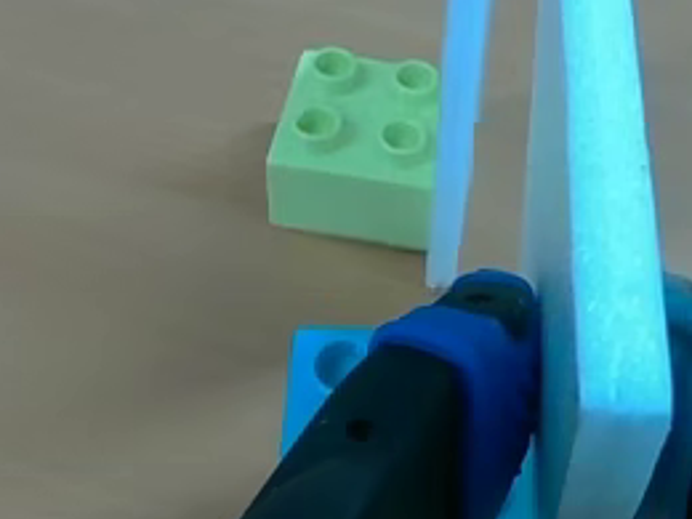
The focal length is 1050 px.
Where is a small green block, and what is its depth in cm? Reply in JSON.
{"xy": [352, 150], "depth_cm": 18.9}
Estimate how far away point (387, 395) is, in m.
0.097
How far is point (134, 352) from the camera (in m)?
0.182
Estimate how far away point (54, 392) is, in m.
0.175
